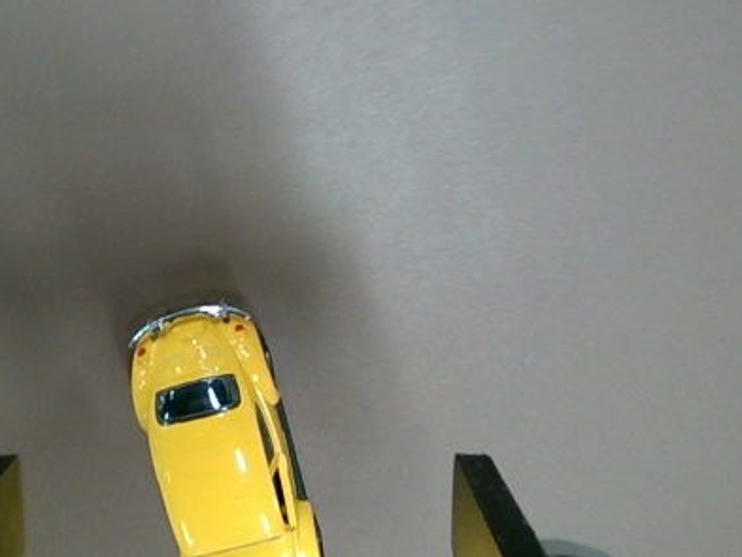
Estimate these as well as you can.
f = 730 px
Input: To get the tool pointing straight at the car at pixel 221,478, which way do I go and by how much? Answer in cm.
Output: left 1.0 and down 3.2
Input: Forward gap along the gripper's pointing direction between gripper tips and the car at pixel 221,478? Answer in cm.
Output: 6.1
